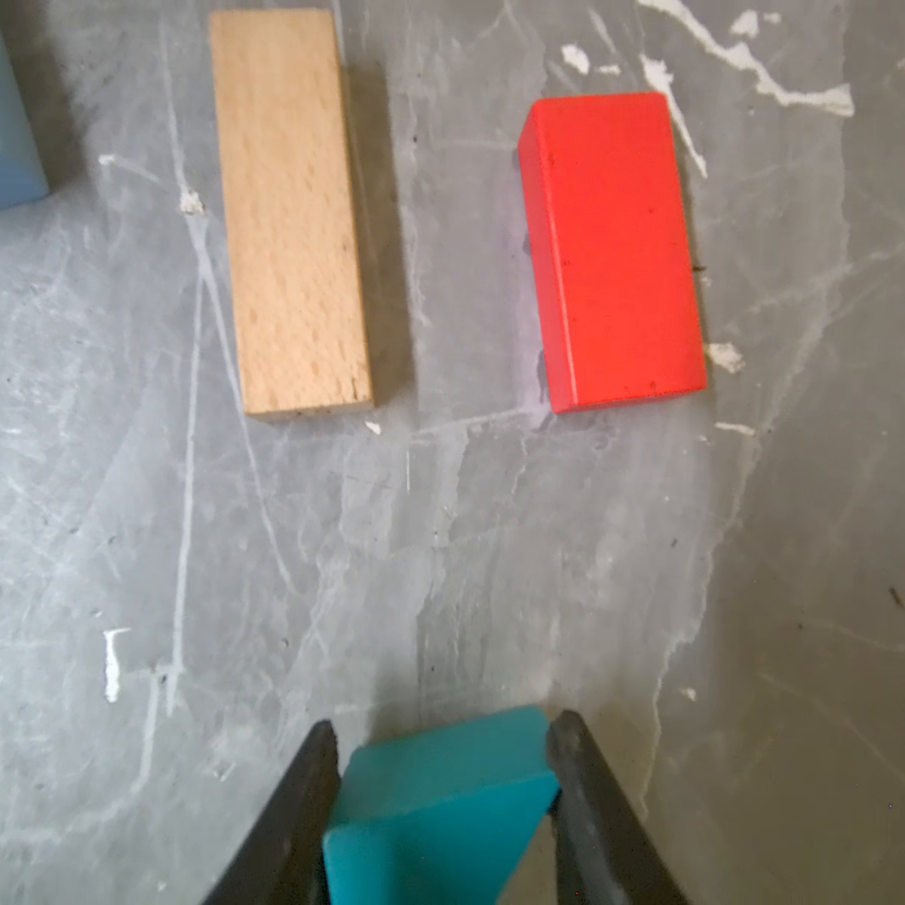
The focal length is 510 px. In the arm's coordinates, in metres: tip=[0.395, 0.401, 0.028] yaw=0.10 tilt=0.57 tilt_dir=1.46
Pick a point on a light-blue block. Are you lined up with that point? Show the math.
Light-blue block: pixel (445, 796)
Where the gripper would land: (425, 742)
Error right in the image ≈ 0.002 m
Error up in the image ≈ -0.004 m
Image right, in the arm's axes = (cos(yaw), sin(yaw)) = (cos(0.10), sin(0.10)) = (0.995, 0.100)
Image up, in the arm's axes = (-sin(yaw), cos(yaw)) = (-0.100, 0.995)
Move = error right * image right + error up * image up = 0.002 * (0.995, 0.100) + (-0.004) * (-0.100, 0.995) = (0.002, -0.004) m
Goal = tip + move = (0.395, 0.401) + (0.002, -0.004) = (0.397, 0.397) m
Distance to move = sqrt(0.002^2 + (-0.004)^2) = 0.004 m
Lined up (within 0.02 m)? 0.004 < 0.02, so yes
